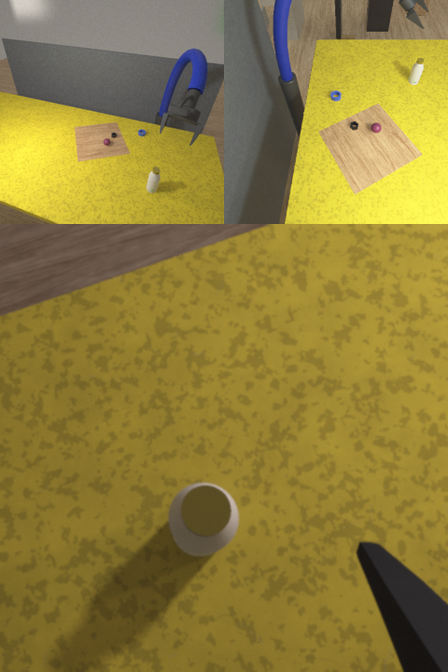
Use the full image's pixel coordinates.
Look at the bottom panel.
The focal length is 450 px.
Query: The bottle seen at (202, 519) nearer to the lens than point (83, 409)?
A: Yes
B: No
Result: A
Query: Is the gap between the camera and point (217, 266) smaller than 700 mm?
A: No
B: Yes
Result: B
Query: In this photo, does point (292, 626) lie less than 700 mm from the point the shot was taken from?
A: Yes
B: No
Result: A
